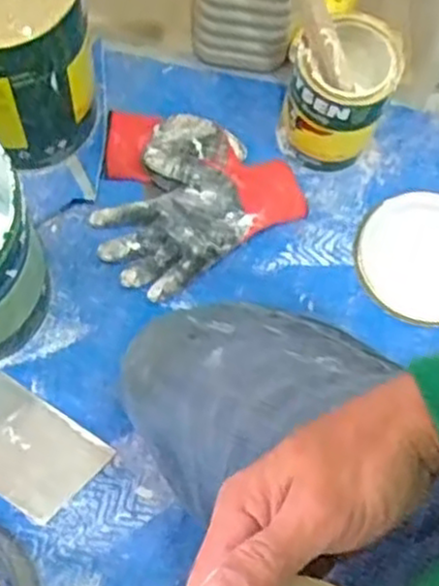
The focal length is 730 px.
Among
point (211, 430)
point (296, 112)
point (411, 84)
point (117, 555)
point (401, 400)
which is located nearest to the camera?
point (401, 400)

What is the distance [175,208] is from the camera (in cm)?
79.8

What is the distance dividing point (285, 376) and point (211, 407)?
6.2cm

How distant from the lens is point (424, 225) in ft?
2.731

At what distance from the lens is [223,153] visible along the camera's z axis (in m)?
0.811

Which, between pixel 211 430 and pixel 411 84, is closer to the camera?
pixel 211 430

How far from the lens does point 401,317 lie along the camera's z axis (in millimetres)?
796

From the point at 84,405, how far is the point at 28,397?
0.058 meters

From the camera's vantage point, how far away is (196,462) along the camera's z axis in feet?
1.784

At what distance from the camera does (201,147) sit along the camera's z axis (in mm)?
810

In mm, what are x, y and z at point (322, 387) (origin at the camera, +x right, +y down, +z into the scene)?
(70, 65, 502)

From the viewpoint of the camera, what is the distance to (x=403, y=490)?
31.3 centimetres

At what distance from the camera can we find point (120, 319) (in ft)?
2.502

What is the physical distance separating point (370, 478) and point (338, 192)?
57.4 cm

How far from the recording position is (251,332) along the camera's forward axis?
581 mm

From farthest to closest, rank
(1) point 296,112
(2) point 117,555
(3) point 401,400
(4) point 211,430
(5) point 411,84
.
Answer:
(5) point 411,84 → (1) point 296,112 → (2) point 117,555 → (4) point 211,430 → (3) point 401,400

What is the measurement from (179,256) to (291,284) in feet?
0.407

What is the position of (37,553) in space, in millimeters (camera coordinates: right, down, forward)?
(-176, 252, 682)

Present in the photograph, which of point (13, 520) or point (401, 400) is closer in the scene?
point (401, 400)

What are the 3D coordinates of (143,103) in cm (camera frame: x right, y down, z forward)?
(-8.7, -21.5, 85.7)

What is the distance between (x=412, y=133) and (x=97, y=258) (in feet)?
1.293

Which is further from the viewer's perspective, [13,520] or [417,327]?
[417,327]

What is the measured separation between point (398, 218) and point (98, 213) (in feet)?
1.082
